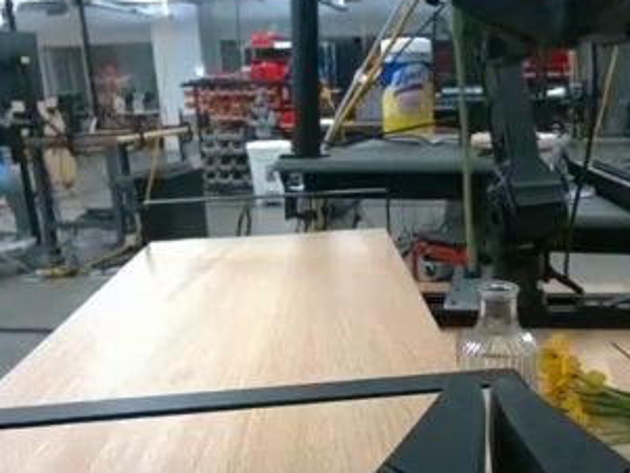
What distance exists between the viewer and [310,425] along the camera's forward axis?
23.8cm

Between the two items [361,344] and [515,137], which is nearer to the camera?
[361,344]

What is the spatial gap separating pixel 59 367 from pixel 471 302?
1.645ft

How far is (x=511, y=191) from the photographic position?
68.6 centimetres

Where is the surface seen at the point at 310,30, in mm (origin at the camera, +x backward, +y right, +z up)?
(-1054, -2, 307)

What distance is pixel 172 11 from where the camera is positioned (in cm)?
444.7

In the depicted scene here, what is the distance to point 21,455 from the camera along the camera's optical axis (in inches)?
9.14

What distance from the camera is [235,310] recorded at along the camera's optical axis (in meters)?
0.382

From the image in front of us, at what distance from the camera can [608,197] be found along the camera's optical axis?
1099 mm

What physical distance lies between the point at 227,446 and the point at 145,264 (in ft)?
0.963

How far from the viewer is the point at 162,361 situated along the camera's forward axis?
31.4 centimetres

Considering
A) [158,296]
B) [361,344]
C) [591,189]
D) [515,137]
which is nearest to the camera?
[361,344]

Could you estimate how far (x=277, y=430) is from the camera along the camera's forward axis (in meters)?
0.237

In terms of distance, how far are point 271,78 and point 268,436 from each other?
13.193 feet

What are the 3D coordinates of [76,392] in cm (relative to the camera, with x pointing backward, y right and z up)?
(-28.1, -9.3, -6.2)

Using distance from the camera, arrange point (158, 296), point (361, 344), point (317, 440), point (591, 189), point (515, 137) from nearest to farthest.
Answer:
point (317, 440) < point (361, 344) < point (158, 296) < point (515, 137) < point (591, 189)

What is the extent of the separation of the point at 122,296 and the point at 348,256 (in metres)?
0.155

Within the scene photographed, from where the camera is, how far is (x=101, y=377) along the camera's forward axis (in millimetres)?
296

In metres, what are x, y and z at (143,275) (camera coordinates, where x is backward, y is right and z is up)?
(-0.483, -0.114, -0.027)

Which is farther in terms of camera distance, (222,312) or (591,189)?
(591,189)

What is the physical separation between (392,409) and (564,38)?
322 mm

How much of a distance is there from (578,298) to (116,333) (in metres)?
0.567
